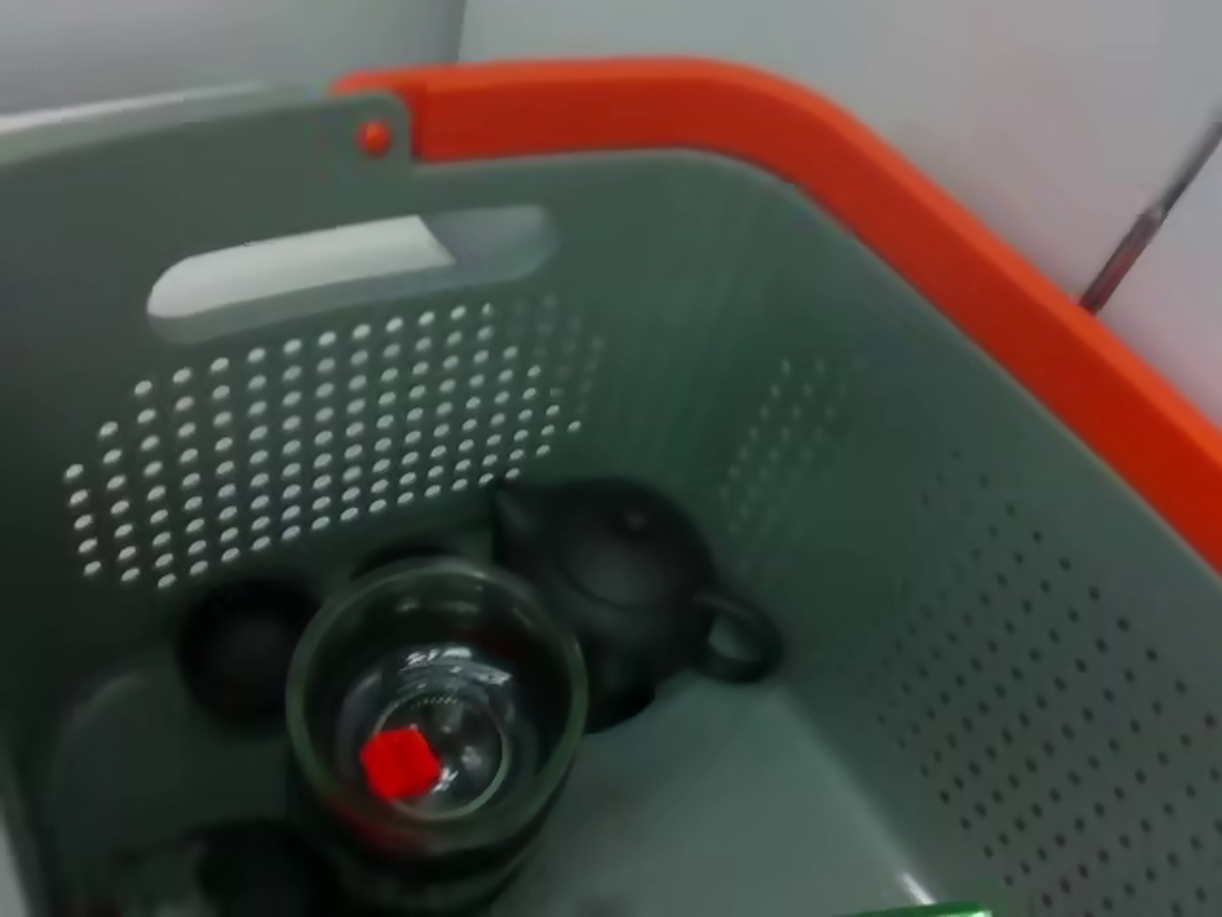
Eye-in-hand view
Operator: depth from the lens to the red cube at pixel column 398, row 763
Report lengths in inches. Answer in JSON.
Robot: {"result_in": 13.3}
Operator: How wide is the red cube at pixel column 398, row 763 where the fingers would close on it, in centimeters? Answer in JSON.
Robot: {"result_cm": 2.0}
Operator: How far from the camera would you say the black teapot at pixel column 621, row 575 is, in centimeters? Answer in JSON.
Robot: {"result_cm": 37.9}
